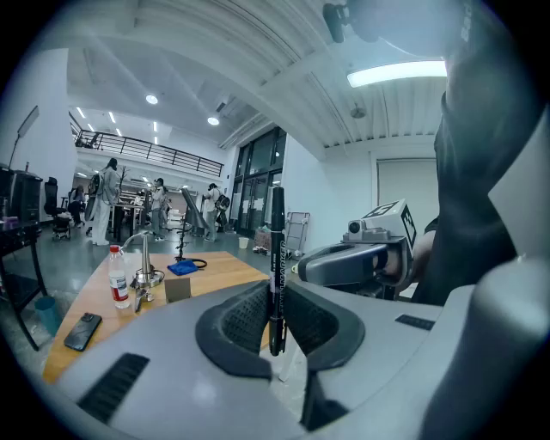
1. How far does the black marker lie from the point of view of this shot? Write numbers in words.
ten centimetres
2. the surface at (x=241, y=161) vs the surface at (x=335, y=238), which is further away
the surface at (x=241, y=161)
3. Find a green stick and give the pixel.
no green stick in this image
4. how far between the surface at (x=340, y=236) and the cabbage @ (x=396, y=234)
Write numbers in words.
no cabbage visible
